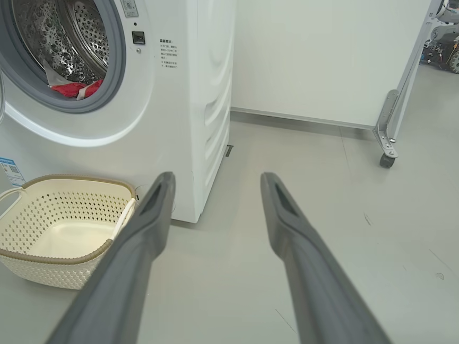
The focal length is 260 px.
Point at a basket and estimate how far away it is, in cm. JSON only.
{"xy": [50, 236], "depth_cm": 66.0}
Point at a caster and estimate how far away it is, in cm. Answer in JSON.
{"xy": [385, 160], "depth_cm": 91.1}
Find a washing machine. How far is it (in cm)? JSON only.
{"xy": [126, 25], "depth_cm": 44.1}
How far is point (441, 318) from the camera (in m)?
0.523
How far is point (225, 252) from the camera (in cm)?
65.5
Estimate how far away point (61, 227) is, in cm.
68.4
